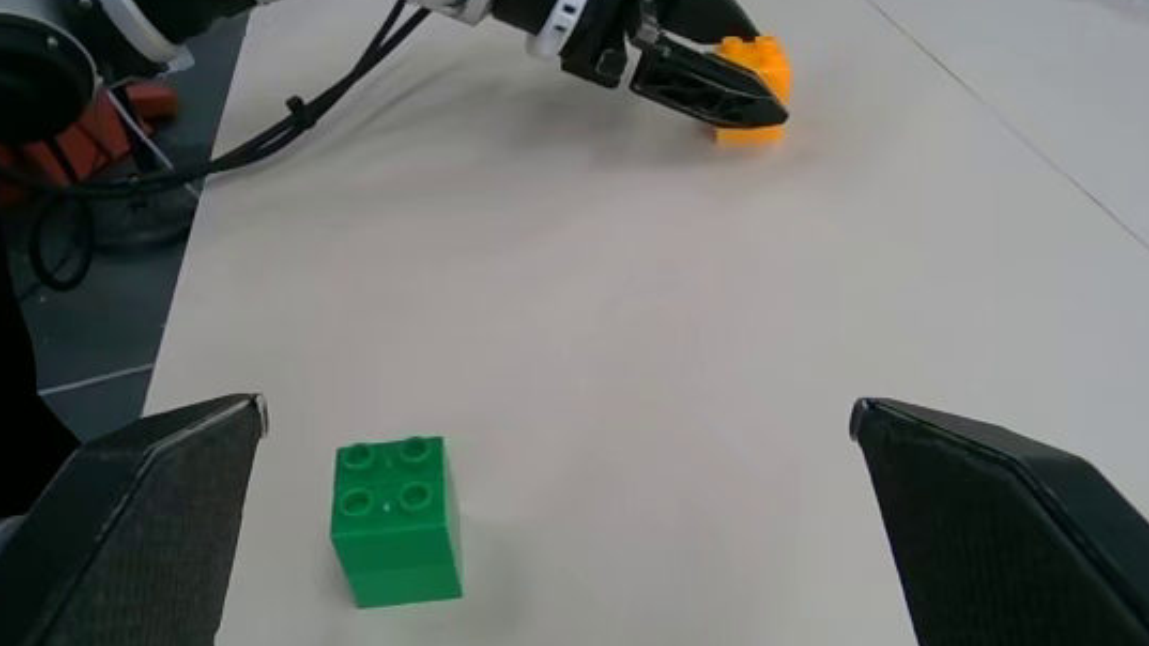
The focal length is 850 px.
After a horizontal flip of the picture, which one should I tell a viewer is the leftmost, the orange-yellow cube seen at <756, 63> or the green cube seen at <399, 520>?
the orange-yellow cube
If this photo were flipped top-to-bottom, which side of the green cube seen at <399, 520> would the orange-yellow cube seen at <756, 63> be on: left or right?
right
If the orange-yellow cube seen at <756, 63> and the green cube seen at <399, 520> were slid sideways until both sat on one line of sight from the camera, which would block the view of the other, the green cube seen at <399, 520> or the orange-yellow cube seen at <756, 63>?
the green cube
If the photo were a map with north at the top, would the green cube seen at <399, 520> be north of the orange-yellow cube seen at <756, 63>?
no
